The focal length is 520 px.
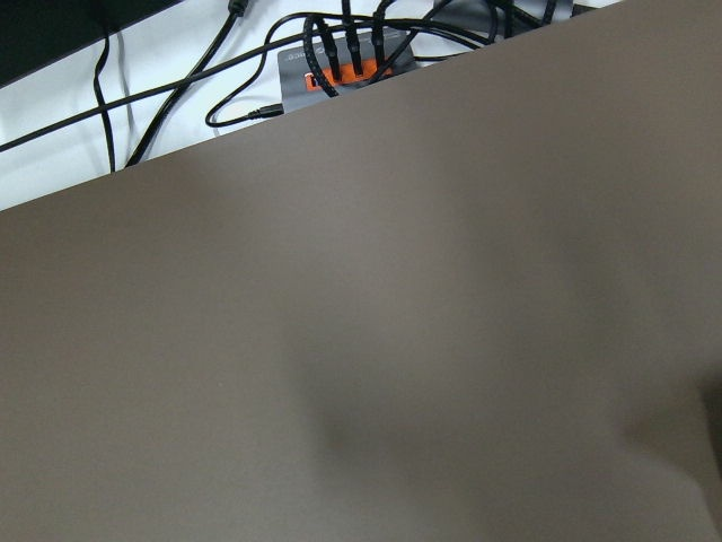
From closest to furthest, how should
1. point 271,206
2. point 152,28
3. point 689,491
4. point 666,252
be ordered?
point 689,491 → point 666,252 → point 271,206 → point 152,28

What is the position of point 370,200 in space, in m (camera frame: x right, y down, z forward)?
(0.005, -0.040, 0.284)

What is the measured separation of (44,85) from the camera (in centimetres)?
42.9

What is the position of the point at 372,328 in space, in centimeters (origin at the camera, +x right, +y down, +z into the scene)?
(0.6, 2.7, 26.1)

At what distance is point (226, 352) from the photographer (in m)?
0.266

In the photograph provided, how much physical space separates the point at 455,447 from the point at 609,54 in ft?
0.763

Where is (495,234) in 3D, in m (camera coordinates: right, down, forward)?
(0.069, -0.020, 0.270)

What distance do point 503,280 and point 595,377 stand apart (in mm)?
61

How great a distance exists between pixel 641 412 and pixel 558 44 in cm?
20.6

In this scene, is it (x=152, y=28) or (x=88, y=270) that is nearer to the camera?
(x=88, y=270)

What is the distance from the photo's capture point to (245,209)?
292mm

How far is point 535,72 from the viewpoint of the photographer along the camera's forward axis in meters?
0.298

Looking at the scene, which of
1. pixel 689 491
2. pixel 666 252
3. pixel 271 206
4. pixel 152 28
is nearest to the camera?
pixel 689 491

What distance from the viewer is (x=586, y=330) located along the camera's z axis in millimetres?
249

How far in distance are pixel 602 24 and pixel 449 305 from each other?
191mm

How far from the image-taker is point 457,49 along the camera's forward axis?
1.205 ft

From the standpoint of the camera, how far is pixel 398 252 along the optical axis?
0.273 metres

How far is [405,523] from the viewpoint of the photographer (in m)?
0.230

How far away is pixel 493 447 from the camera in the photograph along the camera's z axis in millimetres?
236

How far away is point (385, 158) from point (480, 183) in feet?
0.176

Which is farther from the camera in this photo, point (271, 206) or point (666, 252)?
point (271, 206)

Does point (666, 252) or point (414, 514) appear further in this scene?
point (666, 252)

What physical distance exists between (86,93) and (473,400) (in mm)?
385
